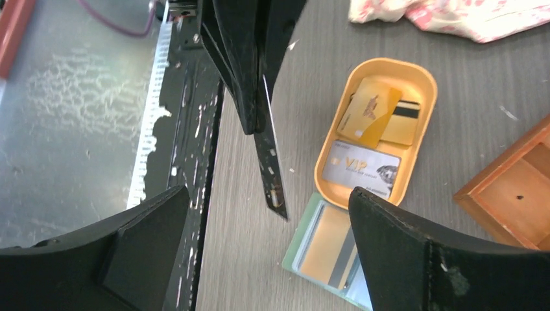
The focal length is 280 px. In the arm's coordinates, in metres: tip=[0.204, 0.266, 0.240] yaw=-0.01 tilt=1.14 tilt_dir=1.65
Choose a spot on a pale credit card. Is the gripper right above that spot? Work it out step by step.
Pale credit card: at (363, 168)
Spot straight below the gripper: (302, 215)
Gap right in the image ≈ 0.079 m
Gap up in the image ≈ 0.058 m
Image right, in the arm's axes = (cos(yaw), sin(yaw)) = (cos(-0.01), sin(-0.01)) = (1.000, -0.010)
Image up, in the arm's axes = (-sin(yaw), cos(yaw)) = (0.010, 1.000)
Move = gap right × image right + gap up × image up = 0.079 × (1.000, -0.010) + 0.058 × (0.010, 1.000) = (0.080, 0.057) m
New position = tip + move = (0.204, 0.266) + (0.080, 0.057) = (0.284, 0.323) m
Length of the move = √(0.080² + 0.057²) = 0.098 m
Lined up (within 0.02 m)? 0.098 ≥ 0.02, so no
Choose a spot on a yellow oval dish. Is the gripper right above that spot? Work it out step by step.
Yellow oval dish: at (403, 74)
Spot straight below the gripper: (302, 215)
Gap right in the image ≈ 0.134 m
Gap up in the image ≈ 0.168 m
Image right, in the arm's axes = (cos(yaw), sin(yaw)) = (cos(-0.01), sin(-0.01)) = (1.000, -0.010)
Image up, in the arm's axes = (-sin(yaw), cos(yaw)) = (0.010, 1.000)
Move = gap right × image right + gap up × image up = 0.134 × (1.000, -0.010) + 0.168 × (0.010, 1.000) = (0.136, 0.167) m
New position = tip + move = (0.204, 0.266) + (0.136, 0.167) = (0.340, 0.433) m
Length of the move = √(0.136² + 0.167²) = 0.215 m
Lined up (within 0.02 m)? 0.215 ≥ 0.02, so no
